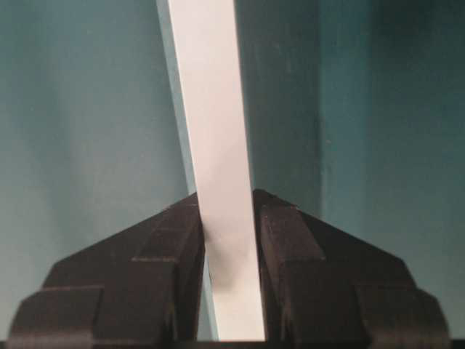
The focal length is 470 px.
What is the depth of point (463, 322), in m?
0.257
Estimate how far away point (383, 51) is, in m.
0.196
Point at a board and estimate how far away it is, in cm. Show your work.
Location: (211, 95)
Opposite edges: (194, 172), (249, 166)
Span in the image = √((249 − 194)² + (172 − 166)²) = 55 px
Real span ≈ 1.4 cm
Distance = focal length × real span / span in the image = 470 × 1.4 / 55 = 12.0 cm
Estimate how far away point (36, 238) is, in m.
0.242
